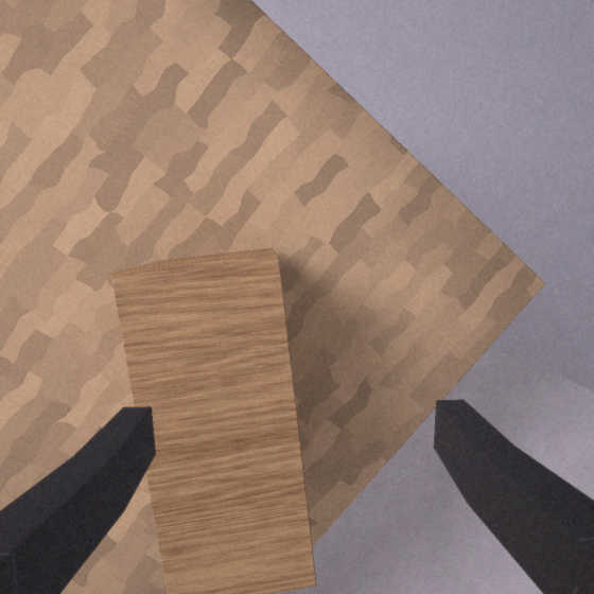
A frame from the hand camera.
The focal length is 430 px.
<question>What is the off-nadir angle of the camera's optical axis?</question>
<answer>10°</answer>
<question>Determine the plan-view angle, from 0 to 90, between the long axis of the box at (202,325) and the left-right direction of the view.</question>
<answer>84°</answer>
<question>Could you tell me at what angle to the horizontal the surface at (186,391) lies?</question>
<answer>0°</answer>
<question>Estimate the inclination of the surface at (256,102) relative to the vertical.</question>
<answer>90°</answer>
